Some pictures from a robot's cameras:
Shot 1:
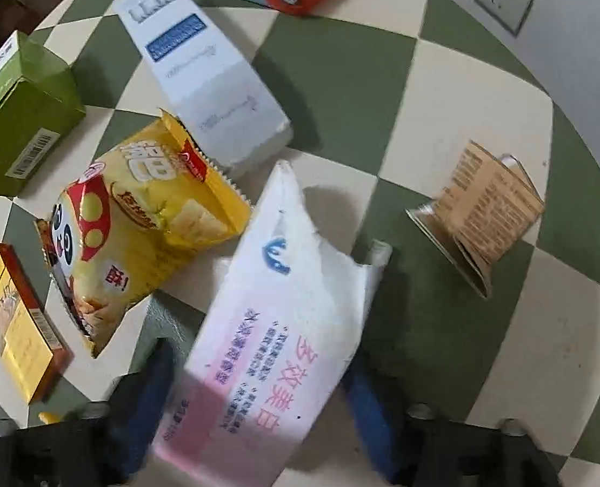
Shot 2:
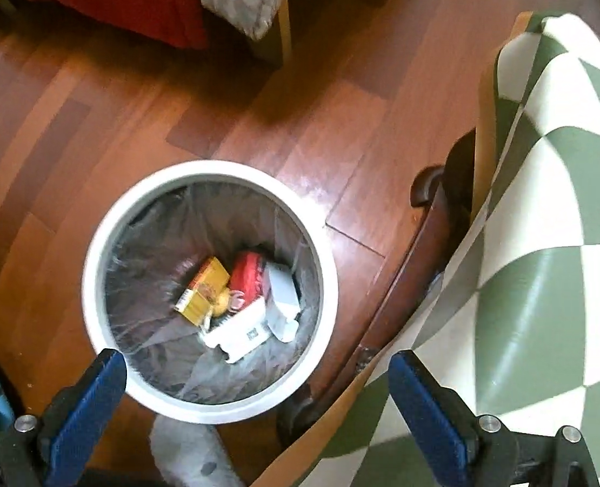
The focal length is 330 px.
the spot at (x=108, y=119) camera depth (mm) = 638
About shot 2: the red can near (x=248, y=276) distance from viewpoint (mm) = 501
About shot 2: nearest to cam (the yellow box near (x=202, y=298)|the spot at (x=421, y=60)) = yellow box near (x=202, y=298)
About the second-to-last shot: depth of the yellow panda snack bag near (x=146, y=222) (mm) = 111
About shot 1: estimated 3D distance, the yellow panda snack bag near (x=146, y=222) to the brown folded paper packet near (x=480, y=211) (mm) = 126
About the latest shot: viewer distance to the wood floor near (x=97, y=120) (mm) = 639
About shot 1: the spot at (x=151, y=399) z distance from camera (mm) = 80
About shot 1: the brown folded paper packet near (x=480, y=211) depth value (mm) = 117
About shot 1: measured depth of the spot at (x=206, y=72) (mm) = 116
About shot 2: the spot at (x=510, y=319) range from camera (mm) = 133
